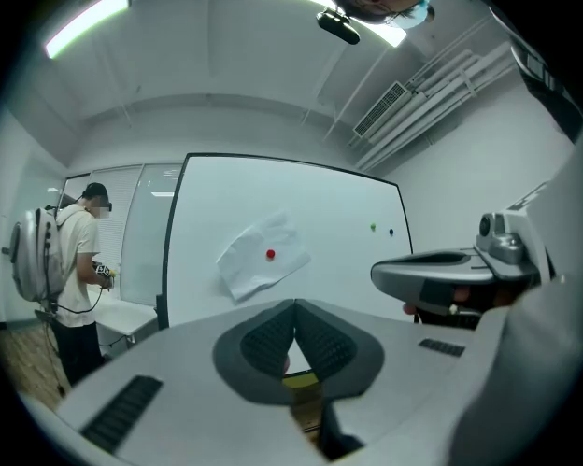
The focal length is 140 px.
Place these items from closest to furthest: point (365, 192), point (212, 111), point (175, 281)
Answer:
point (175, 281), point (365, 192), point (212, 111)

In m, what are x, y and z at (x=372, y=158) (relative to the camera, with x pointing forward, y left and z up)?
(1.867, -1.262, 1.170)

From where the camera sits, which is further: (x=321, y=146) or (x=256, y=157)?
(x=321, y=146)

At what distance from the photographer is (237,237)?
0.451 metres

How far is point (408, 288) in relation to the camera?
0.084m

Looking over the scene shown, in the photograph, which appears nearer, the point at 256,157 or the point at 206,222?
the point at 206,222

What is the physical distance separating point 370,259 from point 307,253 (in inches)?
12.07

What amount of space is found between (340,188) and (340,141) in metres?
2.174

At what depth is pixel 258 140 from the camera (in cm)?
169.7

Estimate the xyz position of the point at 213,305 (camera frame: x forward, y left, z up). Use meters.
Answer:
(0.394, 0.252, -0.236)

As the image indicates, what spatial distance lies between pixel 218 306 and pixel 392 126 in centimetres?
236.6

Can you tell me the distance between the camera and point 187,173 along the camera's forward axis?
1.534 ft

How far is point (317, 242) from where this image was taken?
0.536 m

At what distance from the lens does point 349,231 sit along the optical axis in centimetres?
58.7

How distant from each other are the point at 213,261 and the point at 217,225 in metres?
0.122

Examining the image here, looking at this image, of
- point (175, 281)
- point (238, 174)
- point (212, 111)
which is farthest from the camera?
point (212, 111)

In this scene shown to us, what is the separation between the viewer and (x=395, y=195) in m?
0.746

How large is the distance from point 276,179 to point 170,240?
459 millimetres

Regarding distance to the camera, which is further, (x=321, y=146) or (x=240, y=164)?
(x=321, y=146)

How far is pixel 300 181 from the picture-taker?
1.912 ft

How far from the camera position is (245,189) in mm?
514

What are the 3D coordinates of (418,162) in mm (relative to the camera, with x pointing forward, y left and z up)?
(1476, -1810, 1001)

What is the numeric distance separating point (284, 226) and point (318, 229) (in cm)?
13.5
